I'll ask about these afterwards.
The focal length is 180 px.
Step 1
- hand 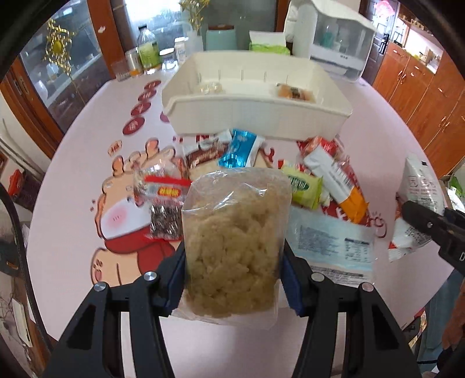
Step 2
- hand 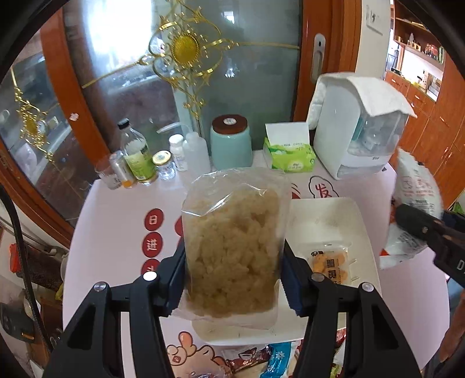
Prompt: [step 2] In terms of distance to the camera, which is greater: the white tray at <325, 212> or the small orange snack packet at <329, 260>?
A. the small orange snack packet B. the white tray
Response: B.

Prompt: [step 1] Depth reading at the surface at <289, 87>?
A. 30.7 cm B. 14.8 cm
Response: A.

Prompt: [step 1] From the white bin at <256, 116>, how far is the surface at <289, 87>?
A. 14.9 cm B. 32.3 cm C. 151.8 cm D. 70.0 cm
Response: A.

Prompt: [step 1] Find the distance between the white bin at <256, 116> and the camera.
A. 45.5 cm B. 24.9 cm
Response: B.

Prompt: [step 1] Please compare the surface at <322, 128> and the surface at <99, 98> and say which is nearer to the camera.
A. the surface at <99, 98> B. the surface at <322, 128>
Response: B.

